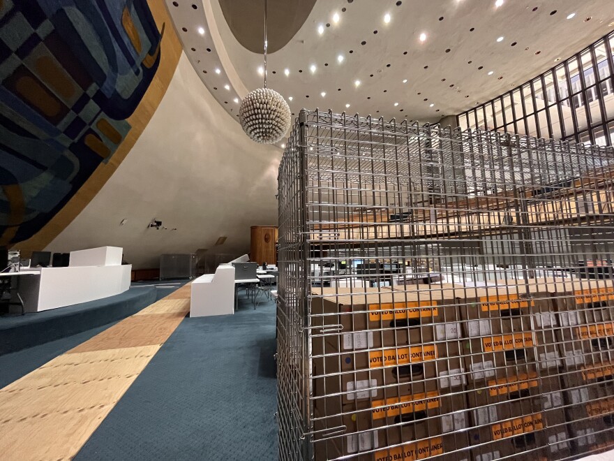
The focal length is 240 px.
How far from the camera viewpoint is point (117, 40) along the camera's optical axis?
369cm

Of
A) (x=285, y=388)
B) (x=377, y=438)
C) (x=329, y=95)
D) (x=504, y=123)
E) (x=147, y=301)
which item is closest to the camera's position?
(x=377, y=438)

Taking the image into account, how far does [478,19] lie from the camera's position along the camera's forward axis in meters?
5.21

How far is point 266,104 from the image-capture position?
8.54ft

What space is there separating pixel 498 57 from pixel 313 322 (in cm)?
904

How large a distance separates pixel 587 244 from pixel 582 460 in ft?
2.90

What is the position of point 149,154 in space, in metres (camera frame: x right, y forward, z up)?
(-3.90, 6.00, 1.88)

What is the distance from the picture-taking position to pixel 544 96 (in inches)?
320

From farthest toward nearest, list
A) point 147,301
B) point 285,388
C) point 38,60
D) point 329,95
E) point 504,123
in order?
point 504,123
point 329,95
point 147,301
point 38,60
point 285,388

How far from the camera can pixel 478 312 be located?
2.51 feet

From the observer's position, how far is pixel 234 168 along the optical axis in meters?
8.91

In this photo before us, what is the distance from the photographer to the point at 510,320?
796mm

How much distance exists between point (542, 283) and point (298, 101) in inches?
309

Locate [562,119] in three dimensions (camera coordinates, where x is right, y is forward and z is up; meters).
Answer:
(8.51, 8.08, 3.69)

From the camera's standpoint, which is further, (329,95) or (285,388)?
(329,95)

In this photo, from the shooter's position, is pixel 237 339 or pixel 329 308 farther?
pixel 237 339

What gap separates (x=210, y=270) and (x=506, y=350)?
1312cm

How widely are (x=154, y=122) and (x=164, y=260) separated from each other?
21.5ft

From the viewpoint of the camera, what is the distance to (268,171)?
988 centimetres

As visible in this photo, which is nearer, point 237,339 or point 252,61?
point 237,339

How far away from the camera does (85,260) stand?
5227mm

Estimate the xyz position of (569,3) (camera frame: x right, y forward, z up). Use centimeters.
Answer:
(555, 512, 478)

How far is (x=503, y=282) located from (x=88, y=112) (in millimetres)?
5842
